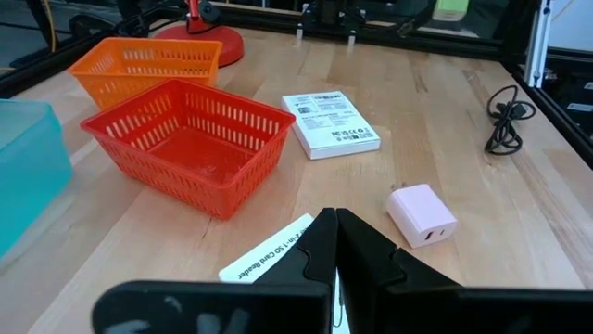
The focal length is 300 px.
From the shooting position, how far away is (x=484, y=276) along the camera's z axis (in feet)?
0.77

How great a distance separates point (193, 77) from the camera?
1.075 ft

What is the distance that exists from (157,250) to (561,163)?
449 millimetres

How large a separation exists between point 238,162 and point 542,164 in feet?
1.16

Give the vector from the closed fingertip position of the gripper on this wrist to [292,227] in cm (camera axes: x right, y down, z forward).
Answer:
(-1.5, 2.6, 12.8)

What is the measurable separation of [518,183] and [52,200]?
0.46 meters

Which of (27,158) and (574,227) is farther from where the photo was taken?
(574,227)

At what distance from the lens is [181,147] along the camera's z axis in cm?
32.2

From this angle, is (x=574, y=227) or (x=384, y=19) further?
(x=384, y=19)

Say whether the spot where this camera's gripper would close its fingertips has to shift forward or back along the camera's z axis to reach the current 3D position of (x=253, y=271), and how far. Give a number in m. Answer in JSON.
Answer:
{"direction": "forward", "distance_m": 0.098}

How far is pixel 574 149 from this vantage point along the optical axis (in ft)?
1.25

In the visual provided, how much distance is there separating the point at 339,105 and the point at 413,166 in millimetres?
124

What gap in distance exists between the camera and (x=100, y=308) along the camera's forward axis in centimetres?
3.5

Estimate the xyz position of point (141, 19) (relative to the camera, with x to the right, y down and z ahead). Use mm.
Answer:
(-306, -293, 577)

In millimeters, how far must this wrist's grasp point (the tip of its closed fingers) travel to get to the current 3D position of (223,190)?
125

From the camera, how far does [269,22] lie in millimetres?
631

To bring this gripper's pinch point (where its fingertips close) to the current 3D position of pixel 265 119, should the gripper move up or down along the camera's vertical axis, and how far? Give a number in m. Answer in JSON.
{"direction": "up", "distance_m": 0.069}

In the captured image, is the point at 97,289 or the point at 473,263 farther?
the point at 473,263

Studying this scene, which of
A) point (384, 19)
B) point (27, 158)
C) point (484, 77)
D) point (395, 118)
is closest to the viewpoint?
point (27, 158)

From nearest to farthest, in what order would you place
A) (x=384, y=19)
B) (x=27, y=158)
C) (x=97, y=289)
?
(x=97, y=289) → (x=27, y=158) → (x=384, y=19)

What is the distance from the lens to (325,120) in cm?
36.0

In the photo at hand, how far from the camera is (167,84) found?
313 mm

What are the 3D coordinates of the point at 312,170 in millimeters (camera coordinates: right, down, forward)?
(14, 0, 314)

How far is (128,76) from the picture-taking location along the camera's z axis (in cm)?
32.0

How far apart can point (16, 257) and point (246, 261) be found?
0.17 meters

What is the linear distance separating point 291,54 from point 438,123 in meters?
0.29

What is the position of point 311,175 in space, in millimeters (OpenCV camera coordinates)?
(13, 6, 308)
